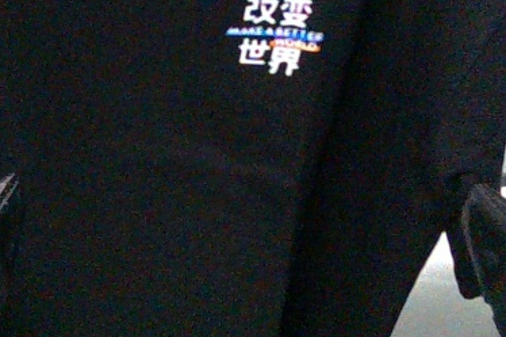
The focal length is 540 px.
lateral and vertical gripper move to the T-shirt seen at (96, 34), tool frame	left: 6 cm / down: 5 cm
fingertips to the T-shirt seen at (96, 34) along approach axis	18 cm
